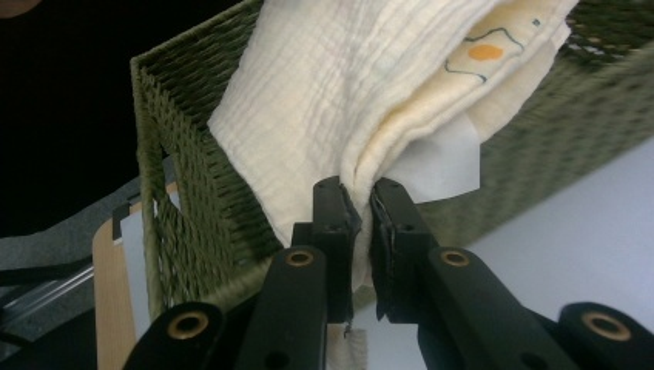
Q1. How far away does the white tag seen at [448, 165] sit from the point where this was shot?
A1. 12.5cm

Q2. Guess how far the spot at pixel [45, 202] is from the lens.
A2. 104.0cm

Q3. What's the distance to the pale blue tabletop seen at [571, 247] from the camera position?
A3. 22.7cm

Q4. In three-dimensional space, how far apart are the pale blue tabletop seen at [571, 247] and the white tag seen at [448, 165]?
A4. 16.7cm

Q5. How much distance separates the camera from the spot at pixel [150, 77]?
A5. 30.6cm

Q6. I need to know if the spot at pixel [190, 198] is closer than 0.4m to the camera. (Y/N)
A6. Y

